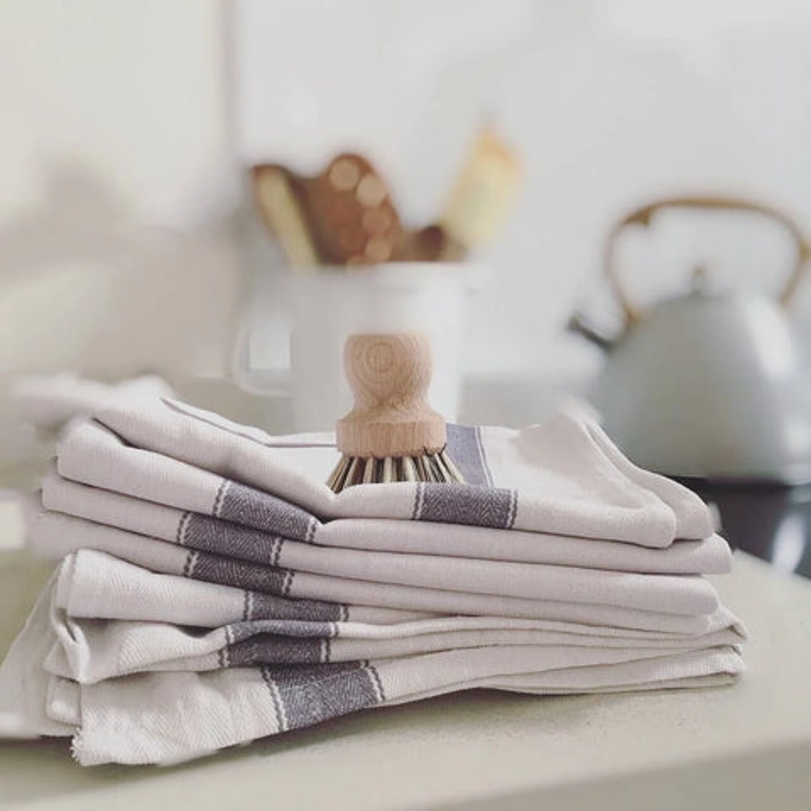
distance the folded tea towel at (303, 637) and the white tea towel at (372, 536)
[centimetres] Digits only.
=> 5.0
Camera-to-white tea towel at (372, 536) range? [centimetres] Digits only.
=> 66.2
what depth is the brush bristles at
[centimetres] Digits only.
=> 70.7
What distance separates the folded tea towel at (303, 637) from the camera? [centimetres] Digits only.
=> 65.4
